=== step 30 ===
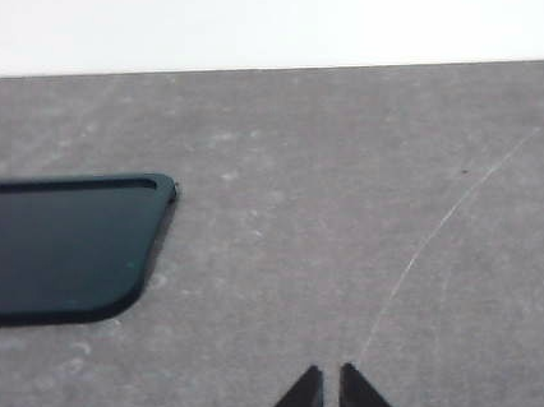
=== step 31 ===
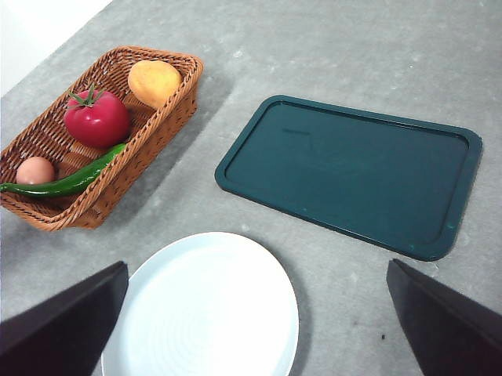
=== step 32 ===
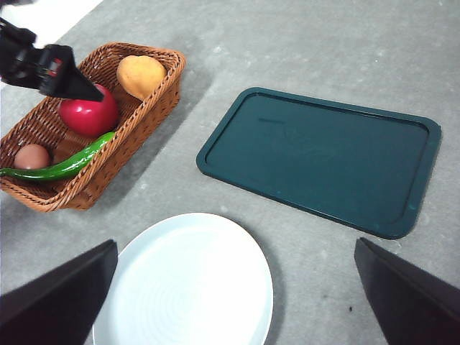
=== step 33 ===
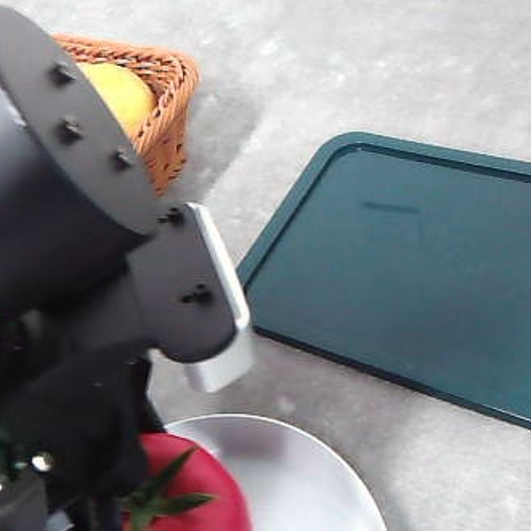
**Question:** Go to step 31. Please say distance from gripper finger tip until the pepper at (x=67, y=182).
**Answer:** 39.6 centimeters away.

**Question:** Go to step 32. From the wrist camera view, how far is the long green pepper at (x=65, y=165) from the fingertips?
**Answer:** The long green pepper at (x=65, y=165) is 39.5 centimeters away.

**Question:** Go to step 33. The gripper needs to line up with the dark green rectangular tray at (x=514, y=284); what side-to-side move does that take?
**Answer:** 11.0 centimeters to the right or so.

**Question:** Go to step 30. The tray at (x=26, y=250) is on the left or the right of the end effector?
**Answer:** Left.

